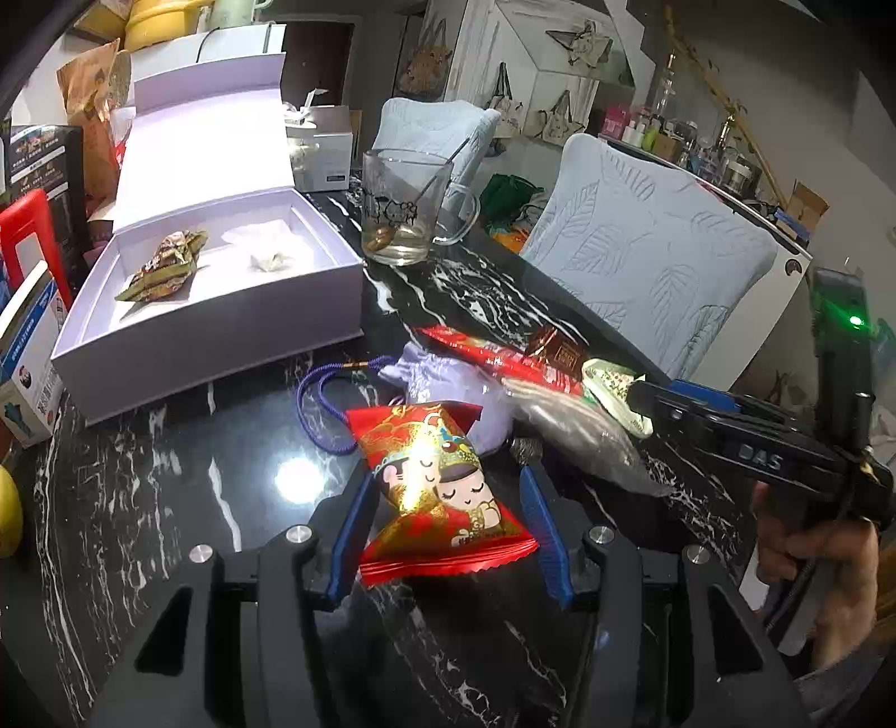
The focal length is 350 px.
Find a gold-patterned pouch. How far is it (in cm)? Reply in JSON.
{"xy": [162, 269], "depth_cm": 20.9}
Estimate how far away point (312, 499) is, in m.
0.150
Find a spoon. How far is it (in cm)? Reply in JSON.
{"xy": [381, 239], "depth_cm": 30.5}
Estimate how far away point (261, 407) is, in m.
0.180
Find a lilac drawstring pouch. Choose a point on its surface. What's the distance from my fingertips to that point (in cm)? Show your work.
Where the fingertips would meet: at (445, 469), depth ≈ 13.1 cm
Lilac drawstring pouch: at (432, 371), depth ≈ 18.4 cm
Ahead = object depth − fingertip depth = 18.4 − 13.1 = 5.3 cm
Right of the fingertips ≈ -0.7 cm
Down from the fingertips ≈ -3.9 cm
Distance = √(ahead² + right² + down²) = √(5.3² + (-0.7)² + (-3.9)²) = 6.6 cm
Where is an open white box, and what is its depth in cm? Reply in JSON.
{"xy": [224, 313], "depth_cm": 16.5}
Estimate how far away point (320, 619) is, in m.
0.110
